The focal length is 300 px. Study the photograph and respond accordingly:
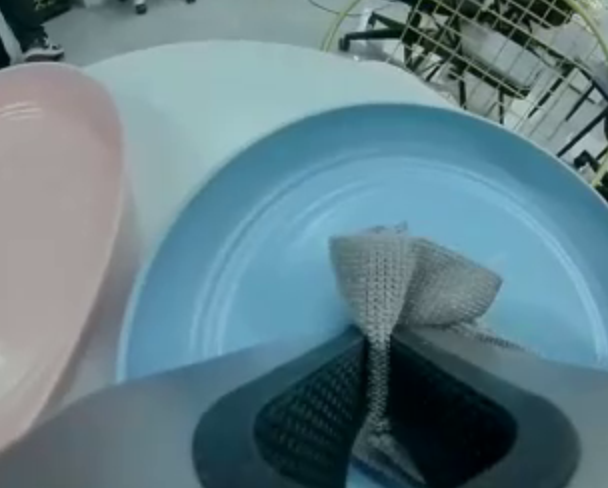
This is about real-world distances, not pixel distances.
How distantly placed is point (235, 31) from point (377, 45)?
763mm

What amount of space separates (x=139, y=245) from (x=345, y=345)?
0.370 feet

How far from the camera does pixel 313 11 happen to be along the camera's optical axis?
1474mm

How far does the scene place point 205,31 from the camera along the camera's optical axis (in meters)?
1.30

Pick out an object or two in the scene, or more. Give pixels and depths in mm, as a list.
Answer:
- grey cloth (401,277): 84 mm

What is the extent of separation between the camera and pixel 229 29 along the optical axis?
1.32 metres

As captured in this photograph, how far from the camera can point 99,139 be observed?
0.16m

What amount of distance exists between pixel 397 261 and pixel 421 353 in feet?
0.09

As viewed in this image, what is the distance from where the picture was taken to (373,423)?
0.312ft

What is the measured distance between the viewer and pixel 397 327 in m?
0.09

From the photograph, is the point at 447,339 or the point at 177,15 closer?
the point at 447,339

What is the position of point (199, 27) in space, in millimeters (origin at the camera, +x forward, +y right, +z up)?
(1313, -599, 1077)

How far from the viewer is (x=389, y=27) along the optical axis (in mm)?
1284

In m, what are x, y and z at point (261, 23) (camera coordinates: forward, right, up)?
(1.364, -0.283, 1.156)

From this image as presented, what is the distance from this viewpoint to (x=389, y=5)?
1.49 meters

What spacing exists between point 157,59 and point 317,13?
1.75 metres
